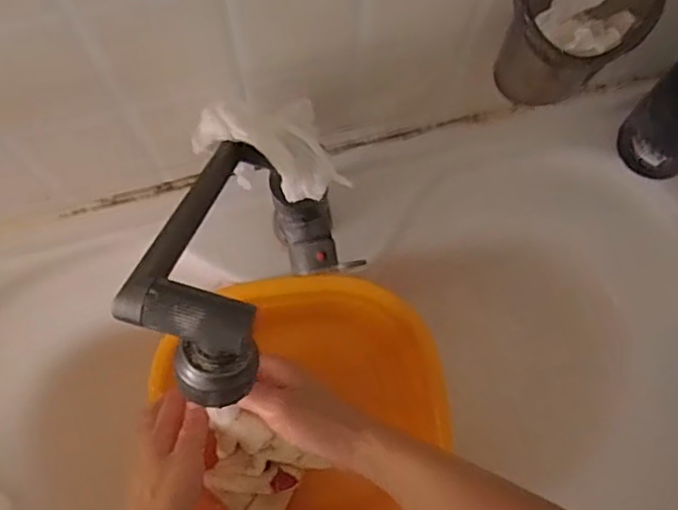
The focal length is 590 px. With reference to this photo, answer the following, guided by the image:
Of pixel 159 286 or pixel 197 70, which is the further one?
pixel 197 70

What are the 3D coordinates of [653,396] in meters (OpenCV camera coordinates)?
(0.320, 0.145, 0.593)

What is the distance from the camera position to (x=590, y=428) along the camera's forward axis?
2.116ft

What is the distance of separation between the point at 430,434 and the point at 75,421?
34.2 centimetres

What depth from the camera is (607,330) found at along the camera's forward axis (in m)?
0.629

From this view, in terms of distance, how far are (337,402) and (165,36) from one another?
10.47 inches

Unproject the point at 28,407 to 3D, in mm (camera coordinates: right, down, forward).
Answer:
(-297, 147, 557)

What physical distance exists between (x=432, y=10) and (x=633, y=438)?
1.537ft

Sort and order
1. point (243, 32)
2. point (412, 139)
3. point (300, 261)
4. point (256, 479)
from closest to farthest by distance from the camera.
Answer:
1. point (243, 32)
2. point (300, 261)
3. point (256, 479)
4. point (412, 139)

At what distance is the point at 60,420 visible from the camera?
56.0 cm

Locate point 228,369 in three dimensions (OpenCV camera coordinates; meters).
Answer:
(-0.059, 0.062, 0.314)

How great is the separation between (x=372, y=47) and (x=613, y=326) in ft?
1.258

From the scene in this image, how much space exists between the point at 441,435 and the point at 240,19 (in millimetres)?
387

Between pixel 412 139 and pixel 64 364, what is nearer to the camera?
pixel 64 364

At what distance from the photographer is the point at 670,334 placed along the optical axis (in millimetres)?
578

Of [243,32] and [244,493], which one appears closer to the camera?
[243,32]

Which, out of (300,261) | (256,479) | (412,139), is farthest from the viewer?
(412,139)

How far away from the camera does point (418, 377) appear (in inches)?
22.11

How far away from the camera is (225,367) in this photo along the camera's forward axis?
0.312 meters

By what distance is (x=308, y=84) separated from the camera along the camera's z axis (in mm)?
483

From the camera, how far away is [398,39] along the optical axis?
0.475 meters

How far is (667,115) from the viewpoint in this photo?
0.556 meters

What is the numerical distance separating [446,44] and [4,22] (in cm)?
31.4
